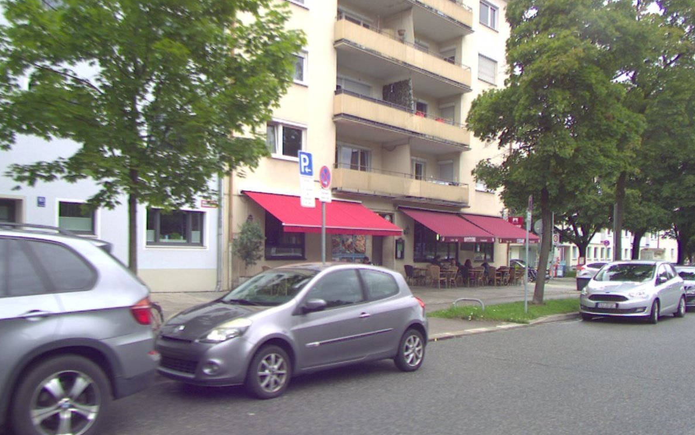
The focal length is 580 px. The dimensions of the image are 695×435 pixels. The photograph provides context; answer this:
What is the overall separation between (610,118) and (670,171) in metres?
34.4

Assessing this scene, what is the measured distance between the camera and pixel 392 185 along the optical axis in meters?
24.5

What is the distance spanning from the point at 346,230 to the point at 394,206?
603 cm

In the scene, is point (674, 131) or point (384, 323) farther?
point (674, 131)

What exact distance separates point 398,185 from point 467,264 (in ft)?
15.6

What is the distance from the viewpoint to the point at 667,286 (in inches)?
631

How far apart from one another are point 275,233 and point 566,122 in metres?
9.62

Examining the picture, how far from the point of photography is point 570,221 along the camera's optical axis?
5554cm

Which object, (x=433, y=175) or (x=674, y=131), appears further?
(x=433, y=175)

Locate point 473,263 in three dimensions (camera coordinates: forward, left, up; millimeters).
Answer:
(28588, -5950, -2156)

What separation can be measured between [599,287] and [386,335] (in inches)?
405

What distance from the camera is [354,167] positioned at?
91.3ft

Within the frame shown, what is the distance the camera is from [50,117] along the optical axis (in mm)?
6794

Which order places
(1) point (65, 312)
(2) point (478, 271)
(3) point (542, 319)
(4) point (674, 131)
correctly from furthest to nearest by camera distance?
1. (2) point (478, 271)
2. (4) point (674, 131)
3. (3) point (542, 319)
4. (1) point (65, 312)

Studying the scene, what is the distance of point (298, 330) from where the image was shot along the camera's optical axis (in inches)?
260

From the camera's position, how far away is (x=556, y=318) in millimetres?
15940

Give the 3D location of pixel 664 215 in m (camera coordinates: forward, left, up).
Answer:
(45.68, -22.98, 0.06)

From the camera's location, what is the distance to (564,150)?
1593cm

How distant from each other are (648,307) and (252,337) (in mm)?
12656

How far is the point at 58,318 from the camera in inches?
169

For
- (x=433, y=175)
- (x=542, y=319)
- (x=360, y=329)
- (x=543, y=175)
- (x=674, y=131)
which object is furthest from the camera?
(x=433, y=175)

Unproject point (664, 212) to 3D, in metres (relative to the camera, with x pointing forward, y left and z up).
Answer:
(45.69, -22.96, 0.20)

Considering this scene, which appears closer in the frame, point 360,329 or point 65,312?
point 65,312
